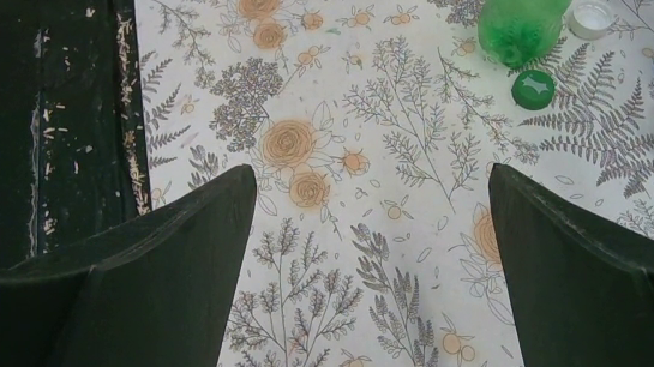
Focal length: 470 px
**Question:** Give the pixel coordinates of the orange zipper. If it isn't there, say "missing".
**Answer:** missing

**Question:** Teleop here, how wide is the green cap at pixel (532, 88) so I can set the jaws (centimeters)? If it isn't there, say "missing".
**Answer:** 3.1cm.

**Question:** At which pixel can you see the floral table, and how far away, in centimeters? If it isn't there, say "missing".
**Answer:** (353, 62), 38.8cm

**Question:** Point to the white cap. If it isn't there, say "missing".
**Answer:** (591, 18)

